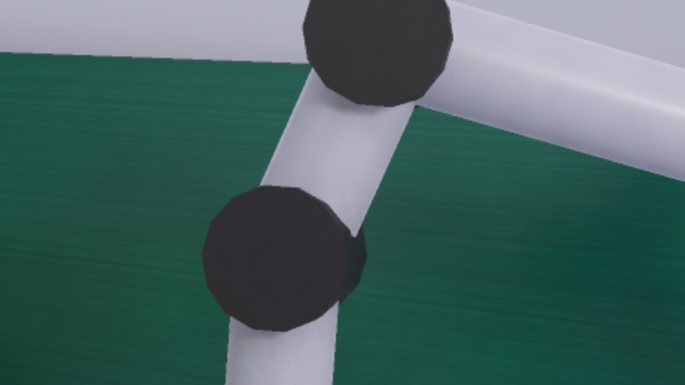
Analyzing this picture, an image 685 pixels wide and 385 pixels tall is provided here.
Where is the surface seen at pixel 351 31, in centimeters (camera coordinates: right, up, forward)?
(0.5, 9.3, 80.1)

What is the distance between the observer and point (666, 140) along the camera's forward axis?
0.822m

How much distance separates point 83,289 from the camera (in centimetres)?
133.0

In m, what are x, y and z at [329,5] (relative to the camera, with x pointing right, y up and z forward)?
(-0.008, 0.108, 0.803)

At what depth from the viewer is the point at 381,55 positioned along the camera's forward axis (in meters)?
0.799

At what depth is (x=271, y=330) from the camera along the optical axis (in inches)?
31.87

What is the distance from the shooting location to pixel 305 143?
32.39 inches

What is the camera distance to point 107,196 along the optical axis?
1.319m

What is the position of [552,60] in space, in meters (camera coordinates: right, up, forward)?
(0.124, 0.078, 0.818)

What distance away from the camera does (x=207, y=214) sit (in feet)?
4.145

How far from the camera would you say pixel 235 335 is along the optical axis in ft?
2.752

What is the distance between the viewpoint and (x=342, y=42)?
2.632 ft
